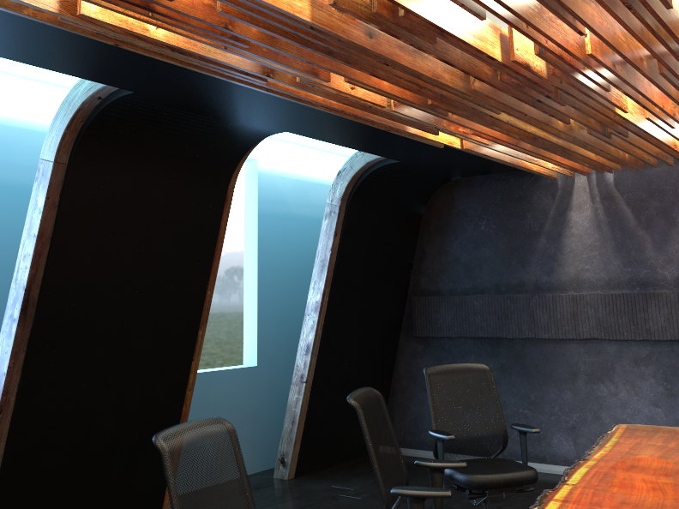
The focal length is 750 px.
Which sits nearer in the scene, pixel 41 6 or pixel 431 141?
pixel 41 6

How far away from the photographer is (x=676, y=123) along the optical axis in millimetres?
5983

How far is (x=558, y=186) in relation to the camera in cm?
804

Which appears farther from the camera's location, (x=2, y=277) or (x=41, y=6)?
(x=2, y=277)

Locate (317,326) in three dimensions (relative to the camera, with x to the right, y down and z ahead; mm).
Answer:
(-222, 699, 7786)

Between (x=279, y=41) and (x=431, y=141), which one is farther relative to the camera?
(x=431, y=141)

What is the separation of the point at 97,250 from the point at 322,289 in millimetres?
2839

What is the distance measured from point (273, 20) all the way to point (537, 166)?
4.78 m

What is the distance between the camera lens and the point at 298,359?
789 cm

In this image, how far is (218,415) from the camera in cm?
783

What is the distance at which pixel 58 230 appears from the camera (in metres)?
5.11

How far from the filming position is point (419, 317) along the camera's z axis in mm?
8956

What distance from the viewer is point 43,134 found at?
623 cm

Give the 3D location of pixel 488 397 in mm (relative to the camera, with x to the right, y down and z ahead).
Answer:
(1113, 1046, 5948)

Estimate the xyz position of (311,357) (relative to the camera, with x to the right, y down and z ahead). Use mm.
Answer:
(-282, 1009, 7817)

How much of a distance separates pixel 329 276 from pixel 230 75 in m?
3.96

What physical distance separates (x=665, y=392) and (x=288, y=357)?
3853mm

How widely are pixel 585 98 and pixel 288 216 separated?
15.3 ft

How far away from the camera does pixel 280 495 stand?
728 cm

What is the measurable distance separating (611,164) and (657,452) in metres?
3.47

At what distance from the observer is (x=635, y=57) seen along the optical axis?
13.0 feet

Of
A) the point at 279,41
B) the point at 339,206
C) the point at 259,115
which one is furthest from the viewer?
the point at 339,206

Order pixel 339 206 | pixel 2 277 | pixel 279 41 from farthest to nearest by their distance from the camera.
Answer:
pixel 339 206, pixel 2 277, pixel 279 41
